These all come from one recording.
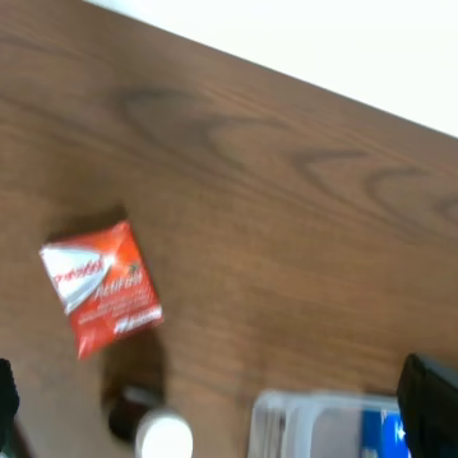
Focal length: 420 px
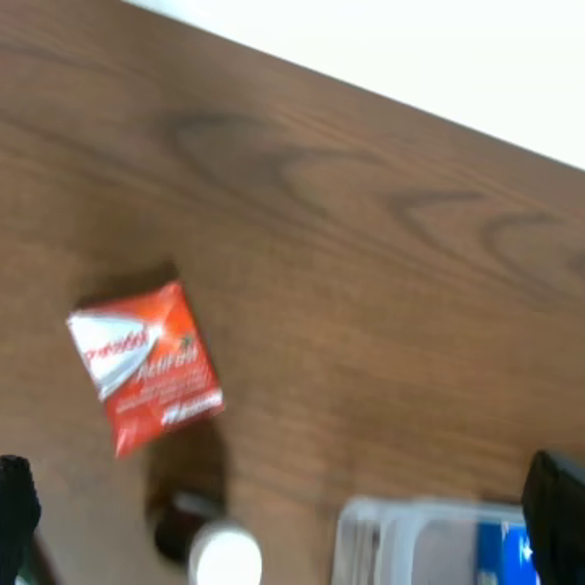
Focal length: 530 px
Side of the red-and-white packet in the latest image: left.
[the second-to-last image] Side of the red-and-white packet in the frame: left.
